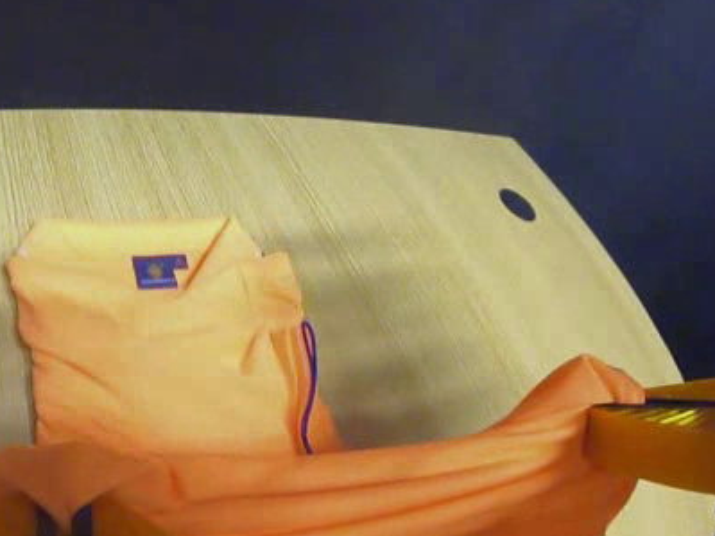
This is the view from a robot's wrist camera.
Which is farther out, pixel (x=475, y=33) or pixel (x=327, y=264)?
Pixel (x=475, y=33)
Which is further into the scene, pixel (x=328, y=11) or pixel (x=393, y=397)?
Pixel (x=328, y=11)
What's the distance from my viewpoint to pixel (x=463, y=368)?
455 millimetres
Depth to pixel (x=246, y=67), please.
510 millimetres
